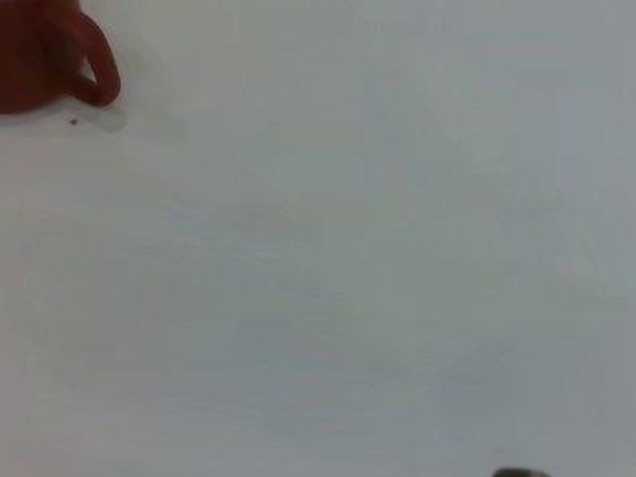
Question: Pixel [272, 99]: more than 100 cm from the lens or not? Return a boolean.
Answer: false

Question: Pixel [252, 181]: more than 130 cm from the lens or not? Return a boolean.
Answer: false

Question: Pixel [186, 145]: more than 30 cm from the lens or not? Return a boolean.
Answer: true

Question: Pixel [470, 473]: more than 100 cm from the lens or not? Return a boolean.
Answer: false

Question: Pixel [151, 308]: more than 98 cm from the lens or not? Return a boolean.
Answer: false

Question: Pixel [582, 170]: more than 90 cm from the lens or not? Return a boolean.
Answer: false

